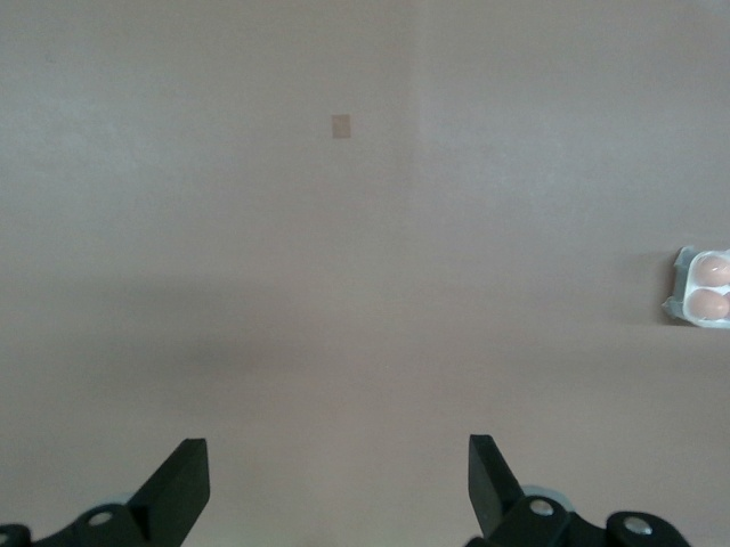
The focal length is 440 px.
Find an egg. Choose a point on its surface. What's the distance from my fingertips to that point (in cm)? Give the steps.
Where the fingertips would meet: at (340, 445), depth ≈ 16.4 cm
Egg: at (708, 304), depth ≈ 57.3 cm
Ahead = object depth - fingertip depth = 57.3 - 16.4 = 40.9 cm
Right of the fingertips ≈ 45.6 cm
Down from the fingertips ≈ -2.8 cm
Distance = sqrt(ahead^2 + right^2 + down^2) = sqrt(40.9^2 + 45.6^2 + (-2.8)^2) = 61.3 cm
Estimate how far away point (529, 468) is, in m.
0.656
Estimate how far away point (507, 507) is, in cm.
11.7
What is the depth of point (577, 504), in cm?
66.8
